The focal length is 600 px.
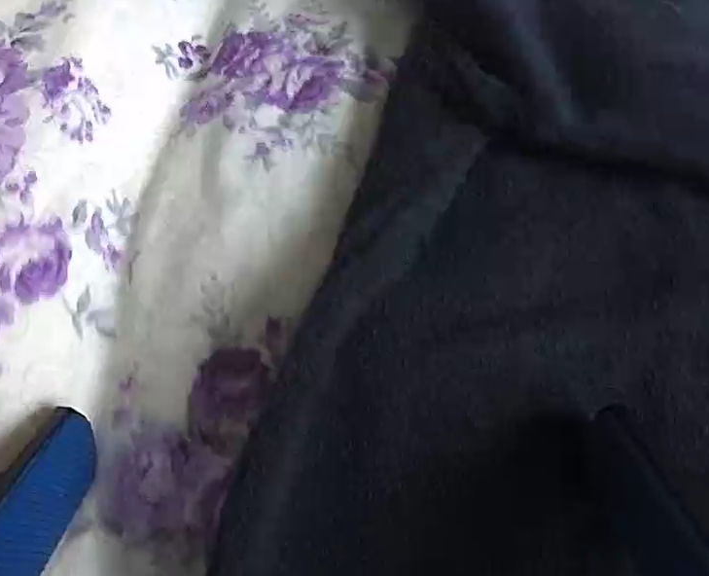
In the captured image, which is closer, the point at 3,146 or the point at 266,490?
the point at 266,490

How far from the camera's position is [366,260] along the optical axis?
0.372 feet

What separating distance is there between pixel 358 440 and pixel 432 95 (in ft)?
0.265

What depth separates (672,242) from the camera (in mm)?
121

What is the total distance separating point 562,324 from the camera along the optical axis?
0.111 m

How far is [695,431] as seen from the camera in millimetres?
102

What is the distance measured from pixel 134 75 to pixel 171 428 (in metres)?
0.091

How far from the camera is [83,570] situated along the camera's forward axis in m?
0.087

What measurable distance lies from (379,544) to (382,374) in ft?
0.097

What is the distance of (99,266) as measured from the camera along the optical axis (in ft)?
0.374

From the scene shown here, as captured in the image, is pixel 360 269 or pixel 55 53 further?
pixel 55 53

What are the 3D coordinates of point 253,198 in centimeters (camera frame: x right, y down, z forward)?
(-2.2, -2.0, 13.1)

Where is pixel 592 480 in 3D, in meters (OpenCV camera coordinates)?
(0.042, 0.034, 0.096)

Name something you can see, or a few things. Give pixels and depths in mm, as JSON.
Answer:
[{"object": "small navy knit cardigan", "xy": [591, 292], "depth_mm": 114}]

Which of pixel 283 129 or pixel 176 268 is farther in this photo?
pixel 283 129

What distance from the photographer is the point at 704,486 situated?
0.252 ft

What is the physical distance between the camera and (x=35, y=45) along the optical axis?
0.133 meters

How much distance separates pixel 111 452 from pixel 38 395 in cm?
1.7
